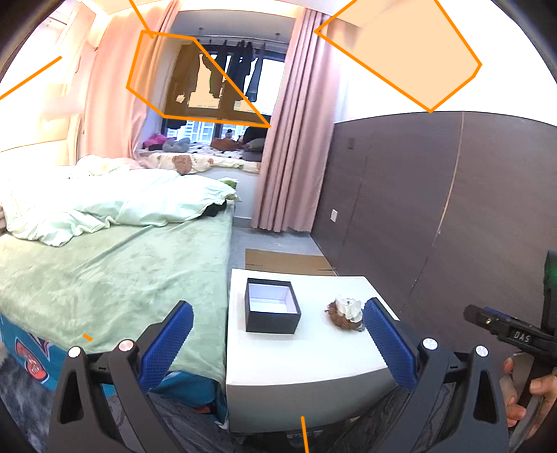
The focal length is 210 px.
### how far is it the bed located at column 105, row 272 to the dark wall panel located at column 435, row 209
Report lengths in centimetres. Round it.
121 cm

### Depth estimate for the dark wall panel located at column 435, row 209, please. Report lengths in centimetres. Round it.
74 cm

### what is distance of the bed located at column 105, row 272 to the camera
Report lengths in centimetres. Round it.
43 cm

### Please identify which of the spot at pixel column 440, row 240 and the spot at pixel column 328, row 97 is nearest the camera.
The spot at pixel column 440, row 240

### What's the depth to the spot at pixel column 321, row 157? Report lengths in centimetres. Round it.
187 cm

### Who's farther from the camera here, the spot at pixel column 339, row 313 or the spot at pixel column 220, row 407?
The spot at pixel column 339, row 313

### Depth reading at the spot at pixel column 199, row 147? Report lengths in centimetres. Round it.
225 cm

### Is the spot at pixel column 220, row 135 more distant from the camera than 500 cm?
No

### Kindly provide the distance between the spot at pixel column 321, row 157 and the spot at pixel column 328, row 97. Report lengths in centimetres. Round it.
60 cm

